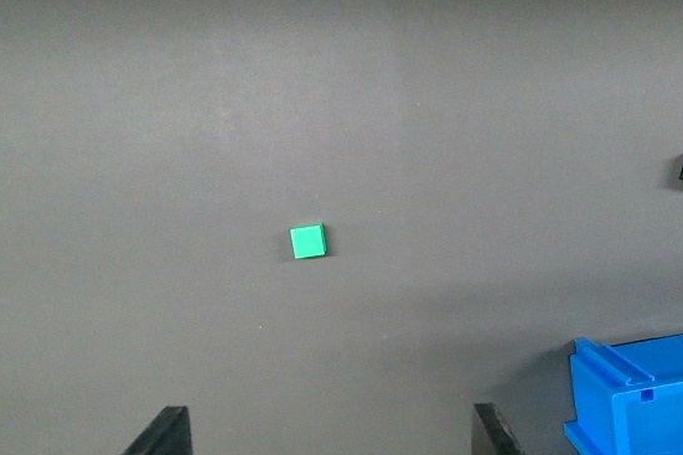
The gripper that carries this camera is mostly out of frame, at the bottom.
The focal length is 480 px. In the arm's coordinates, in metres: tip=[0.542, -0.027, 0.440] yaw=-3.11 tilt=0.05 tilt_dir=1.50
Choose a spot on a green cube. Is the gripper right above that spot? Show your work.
Green cube: at (308, 238)
Where the gripper would land: (357, 257)
Offset right in the picture ≈ -0.056 m
Offset up in the picture ≈ 0.028 m
Picture right, in the arm's axes = (cos(yaw), sin(yaw)) = (cos(-3.11), sin(-3.11)) = (-1.000, -0.032)
Picture up, in the arm's axes = (-sin(yaw), cos(yaw)) = (0.032, -1.000)
Move = offset right · picture right + offset up · picture up = -0.056 · (-1.000, -0.032) + 0.028 · (0.032, -1.000) = (0.057, -0.026) m
New position = tip + move = (0.542, -0.027) + (0.057, -0.026) = (0.599, -0.053) m
Length of the move = √(0.057² + (-0.026)²) = 0.063 m
Lined up (within 0.02 m)? 0.063 ≥ 0.02, so no
